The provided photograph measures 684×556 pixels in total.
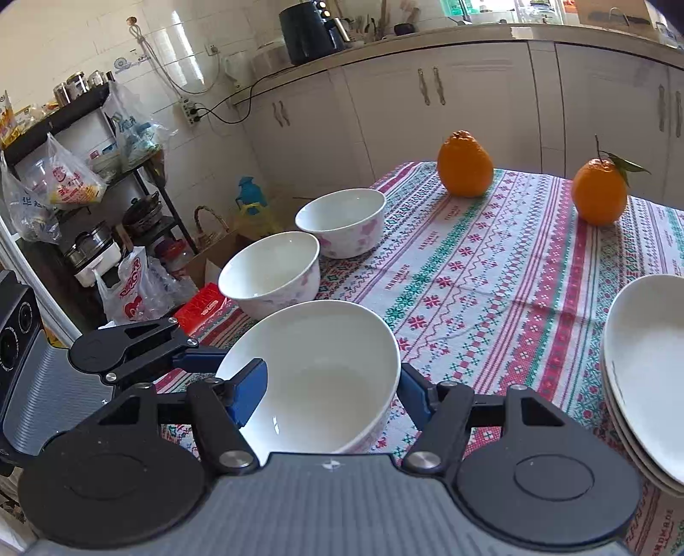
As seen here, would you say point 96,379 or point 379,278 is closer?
point 96,379

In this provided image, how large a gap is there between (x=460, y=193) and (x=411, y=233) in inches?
4.22

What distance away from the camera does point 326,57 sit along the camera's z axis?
3.364 feet

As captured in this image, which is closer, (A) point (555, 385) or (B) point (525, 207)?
(A) point (555, 385)

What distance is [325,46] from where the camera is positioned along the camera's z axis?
1.067m

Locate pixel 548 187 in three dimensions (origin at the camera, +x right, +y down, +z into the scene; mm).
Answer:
(315, -155, 366)

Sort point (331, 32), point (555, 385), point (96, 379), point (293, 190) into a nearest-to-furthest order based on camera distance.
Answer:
point (96, 379) < point (555, 385) < point (331, 32) < point (293, 190)

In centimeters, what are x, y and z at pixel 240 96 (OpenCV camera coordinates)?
(-50.7, -109.3, 147.7)

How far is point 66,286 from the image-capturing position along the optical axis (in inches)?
39.71

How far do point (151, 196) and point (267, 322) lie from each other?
1470mm

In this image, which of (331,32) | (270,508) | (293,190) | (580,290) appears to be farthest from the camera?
(293,190)

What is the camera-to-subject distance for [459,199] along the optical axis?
1.335 feet

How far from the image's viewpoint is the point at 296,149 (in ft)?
5.119

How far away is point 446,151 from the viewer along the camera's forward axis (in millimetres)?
377

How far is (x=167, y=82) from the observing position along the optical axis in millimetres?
1271

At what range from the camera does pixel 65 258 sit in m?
0.970

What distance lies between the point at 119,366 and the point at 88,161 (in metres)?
1.524

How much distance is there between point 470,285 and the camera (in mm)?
281

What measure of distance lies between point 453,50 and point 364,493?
113.8 cm

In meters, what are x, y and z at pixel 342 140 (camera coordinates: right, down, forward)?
(0.050, -0.697, 1.330)

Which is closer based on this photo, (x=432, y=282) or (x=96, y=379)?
(x=96, y=379)

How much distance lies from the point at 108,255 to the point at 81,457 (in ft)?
4.399

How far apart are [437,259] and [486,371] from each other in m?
0.147
